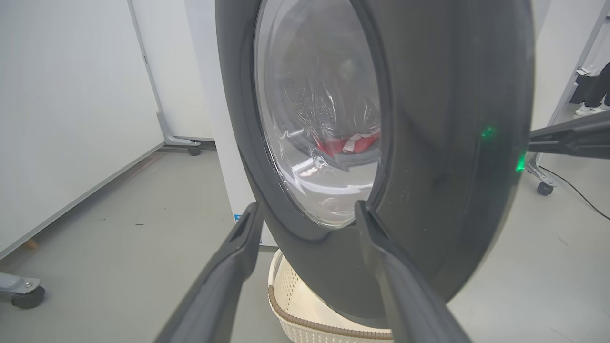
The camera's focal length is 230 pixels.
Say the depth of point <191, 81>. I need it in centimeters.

It's 98.4 cm away.

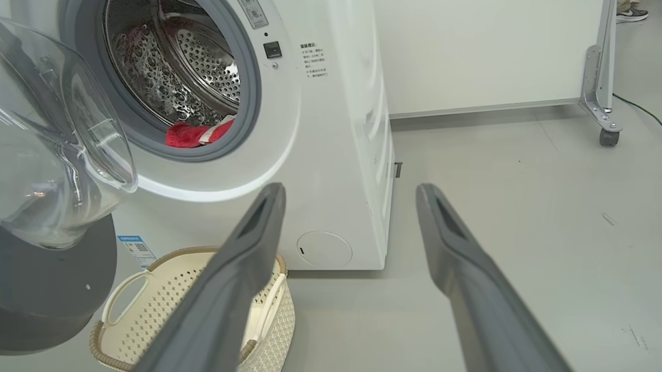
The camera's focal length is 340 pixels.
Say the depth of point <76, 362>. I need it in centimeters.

It's 61.8 cm away.

